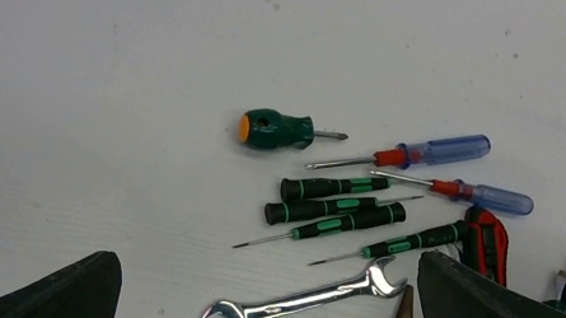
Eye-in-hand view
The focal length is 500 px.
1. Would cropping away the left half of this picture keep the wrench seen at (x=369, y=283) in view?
Yes.
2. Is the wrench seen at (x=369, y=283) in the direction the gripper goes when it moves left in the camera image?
No.
